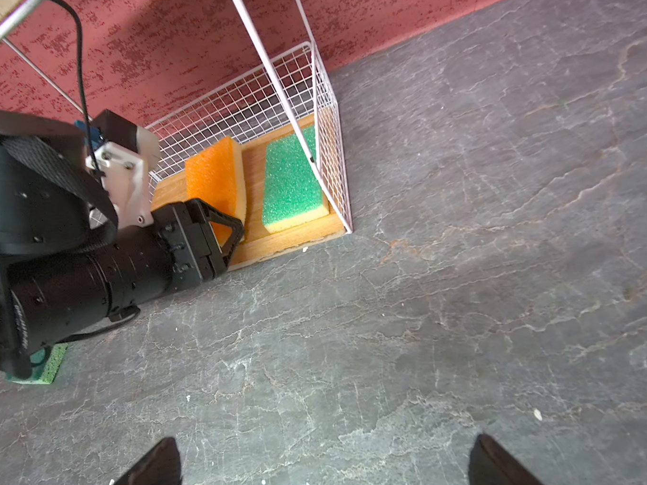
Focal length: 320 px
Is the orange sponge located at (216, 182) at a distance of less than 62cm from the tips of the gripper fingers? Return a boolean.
true

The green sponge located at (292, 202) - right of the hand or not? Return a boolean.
false

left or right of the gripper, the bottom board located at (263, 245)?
left

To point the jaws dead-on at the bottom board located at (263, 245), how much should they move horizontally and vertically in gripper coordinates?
left by 5.6cm / down by 4.1cm

